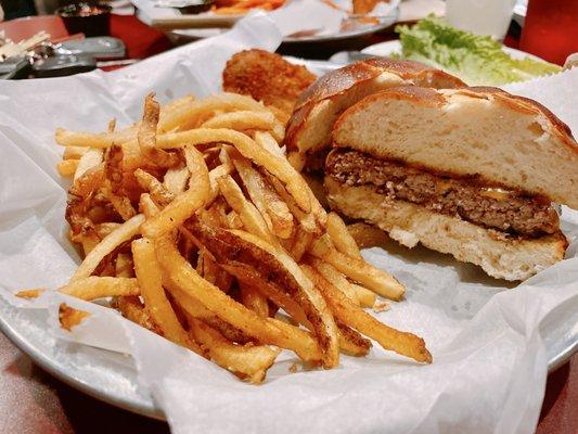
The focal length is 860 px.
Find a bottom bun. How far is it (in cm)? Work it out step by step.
Pixel: (447, 233)
Opposite edges: (328, 194), (560, 259)
Apparent span = sqrt((560 - 328)**2 + (259 - 194)**2) = 241 px
Physical span ~ 10.7 cm
Depth = focal length * physical span / apparent span = 860 * 10.7 / 241 = 38.2 cm
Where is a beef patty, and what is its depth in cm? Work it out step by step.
Pixel: (447, 194)
Opposite edges: (328, 160), (557, 225)
Apparent span = sqrt((557 - 328)**2 + (225 - 160)**2) = 238 px
Physical span ~ 10.6 cm
Depth = focal length * physical span / apparent span = 860 * 10.6 / 238 = 38.3 cm
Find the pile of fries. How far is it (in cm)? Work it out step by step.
Pixel: (220, 240)
Opposite edges: (58, 136), (428, 360)
Apparent span = sqrt((428 - 58)**2 + (360 - 136)**2) = 433 px
Physical span ~ 17.0 cm
Depth = focal length * physical span / apparent span = 860 * 17.0 / 433 = 33.8 cm
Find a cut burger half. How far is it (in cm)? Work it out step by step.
Pixel: (345, 97)
Opposite edges: (284, 142), (421, 64)
Apparent span = sqrt((421 - 284)**2 + (142 - 64)**2) = 158 px
Physical span ~ 7.3 cm
Depth = focal length * physical span / apparent span = 860 * 7.3 / 158 = 39.7 cm
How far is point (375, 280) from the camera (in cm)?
35.4
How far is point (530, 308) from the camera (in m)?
0.305
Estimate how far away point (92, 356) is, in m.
0.294
